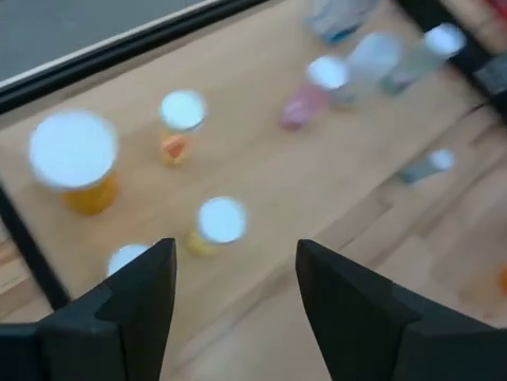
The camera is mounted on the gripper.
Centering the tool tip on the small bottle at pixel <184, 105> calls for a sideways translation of 1.0in to the left.
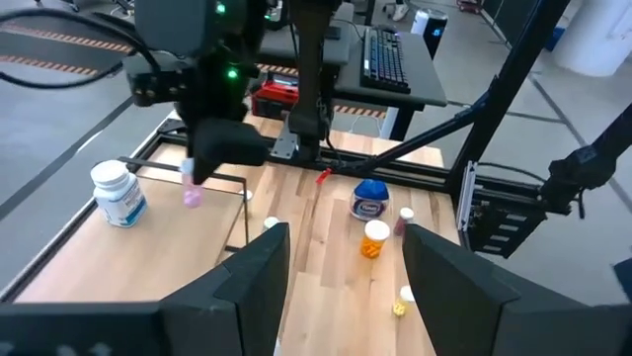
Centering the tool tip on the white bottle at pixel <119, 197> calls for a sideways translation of 10.3in to the left.
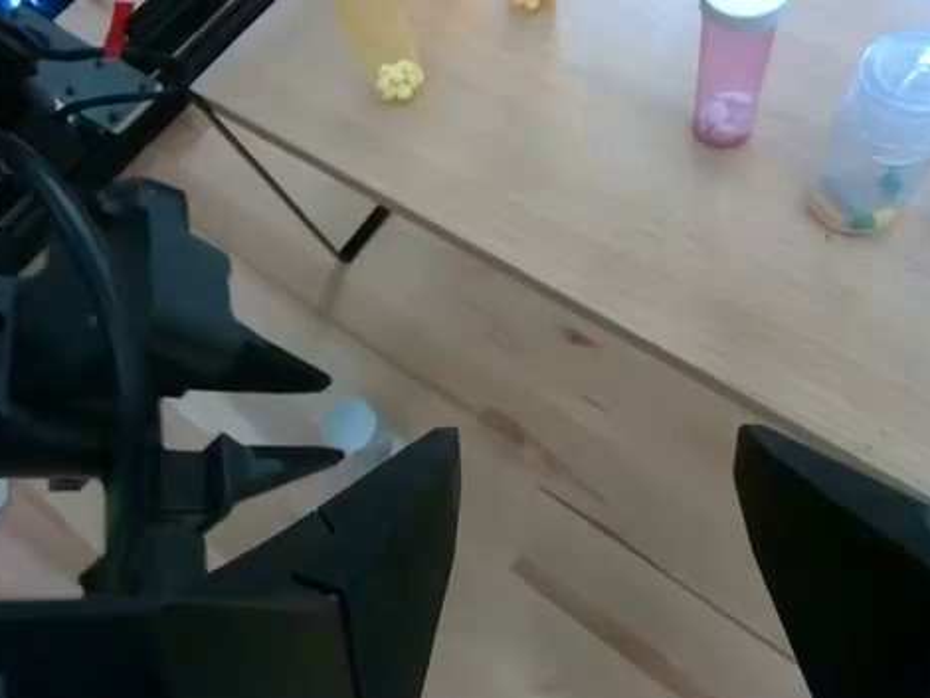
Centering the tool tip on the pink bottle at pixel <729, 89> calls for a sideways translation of 1.9in to the right.
